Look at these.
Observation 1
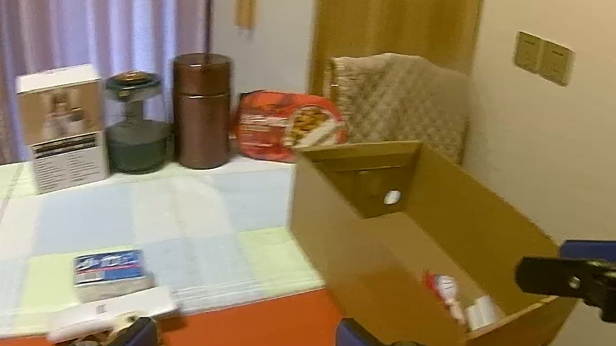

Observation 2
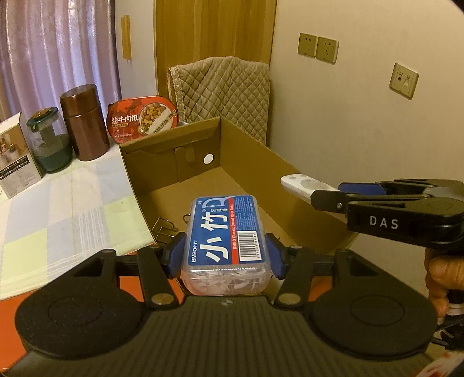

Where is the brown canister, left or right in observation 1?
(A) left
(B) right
A
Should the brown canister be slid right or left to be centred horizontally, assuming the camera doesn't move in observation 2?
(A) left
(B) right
B
